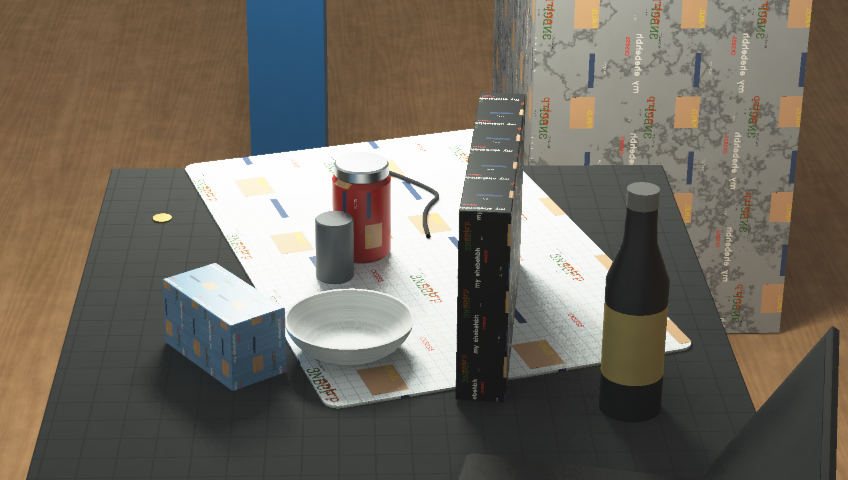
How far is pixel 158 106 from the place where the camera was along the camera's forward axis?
14.191 ft

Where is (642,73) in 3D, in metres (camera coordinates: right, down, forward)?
(0.358, -0.273, 3.147)

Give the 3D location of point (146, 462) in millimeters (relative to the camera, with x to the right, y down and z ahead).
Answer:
(-255, 204, 1761)

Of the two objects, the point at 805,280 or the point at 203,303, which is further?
the point at 805,280

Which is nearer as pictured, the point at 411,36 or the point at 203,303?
the point at 203,303

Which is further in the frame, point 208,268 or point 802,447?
point 208,268

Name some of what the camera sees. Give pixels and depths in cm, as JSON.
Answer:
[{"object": "box", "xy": [225, 326], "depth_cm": 185.5}, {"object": "jar", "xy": [365, 202], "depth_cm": 209.4}]

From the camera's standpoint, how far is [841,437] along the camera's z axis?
10.025 ft

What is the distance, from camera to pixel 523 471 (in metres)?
1.730

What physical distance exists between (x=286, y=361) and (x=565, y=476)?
0.352 metres

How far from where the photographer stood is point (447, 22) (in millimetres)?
4866

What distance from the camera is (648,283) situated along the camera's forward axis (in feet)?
5.818

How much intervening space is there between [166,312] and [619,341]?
46.9cm

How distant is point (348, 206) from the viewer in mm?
2099

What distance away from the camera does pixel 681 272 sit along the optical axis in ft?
6.974

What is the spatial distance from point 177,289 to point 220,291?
0.143ft

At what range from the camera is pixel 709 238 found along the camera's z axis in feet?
10.765

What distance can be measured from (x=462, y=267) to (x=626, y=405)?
206 mm
